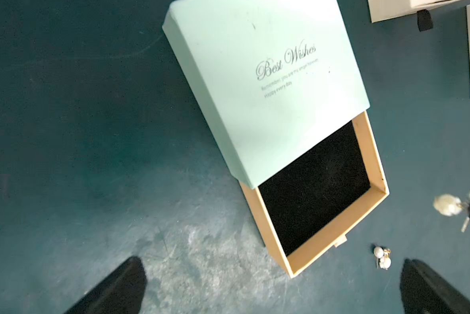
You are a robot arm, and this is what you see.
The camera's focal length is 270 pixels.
Q: The mint box at column 258, row 38: lateral and vertical shift needed to align the TCP in cm?
A: Shift it 1 centimetre to the left and 7 centimetres up.
Q: Along the gripper's forward direction, how far do the fingertips have left to the mint box at column 258, row 38 in cm?
A: Approximately 7 centimetres.
